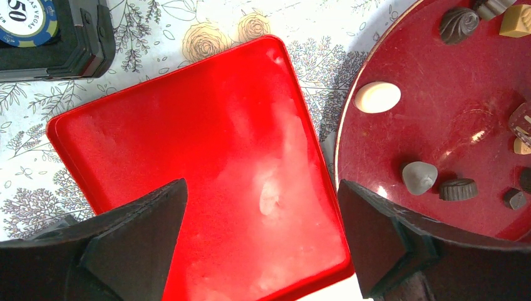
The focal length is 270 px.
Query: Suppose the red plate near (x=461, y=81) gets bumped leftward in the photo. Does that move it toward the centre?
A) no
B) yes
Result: B)
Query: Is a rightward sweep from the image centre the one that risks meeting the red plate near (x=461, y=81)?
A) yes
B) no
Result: A)
